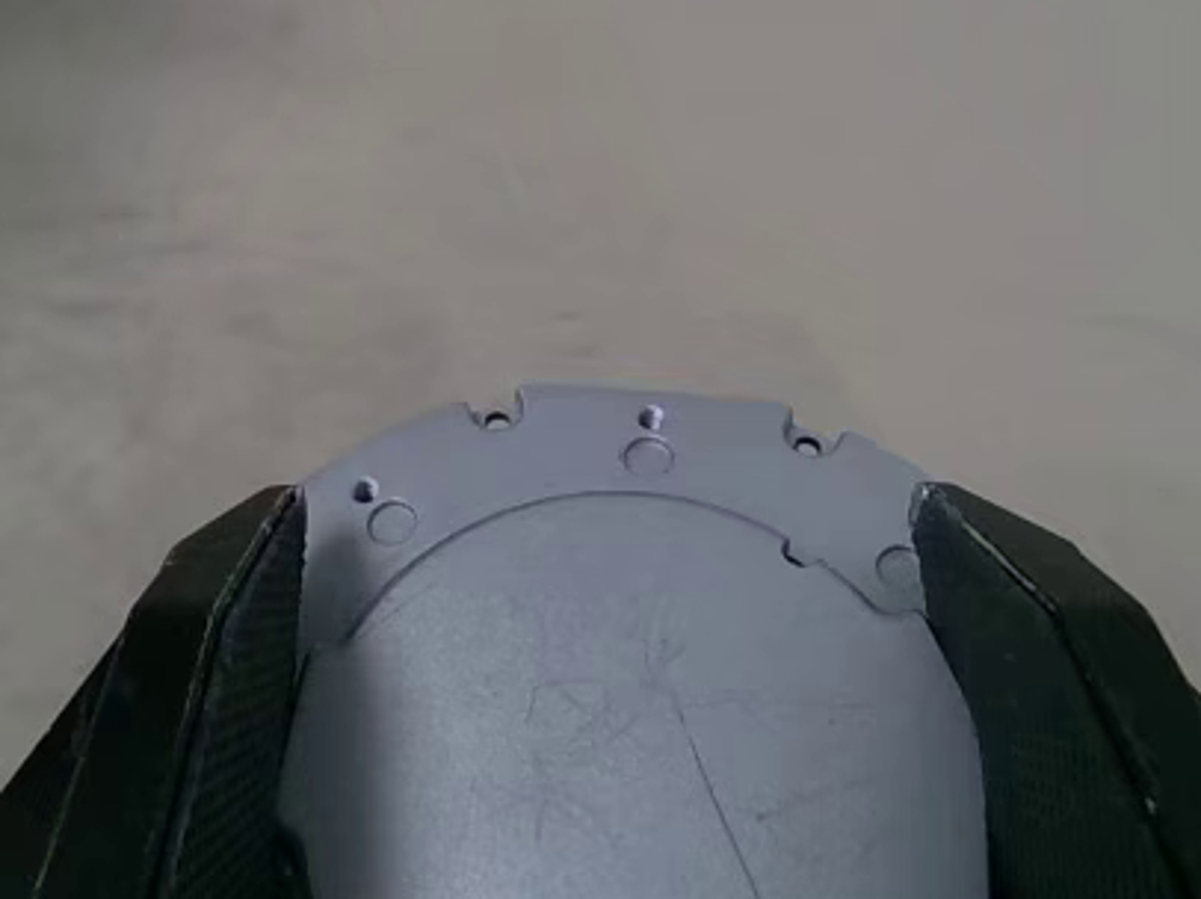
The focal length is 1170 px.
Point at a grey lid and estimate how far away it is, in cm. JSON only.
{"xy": [631, 796], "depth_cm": 8.7}
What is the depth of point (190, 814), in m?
0.068
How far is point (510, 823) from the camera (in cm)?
8.6
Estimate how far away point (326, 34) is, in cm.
21.0
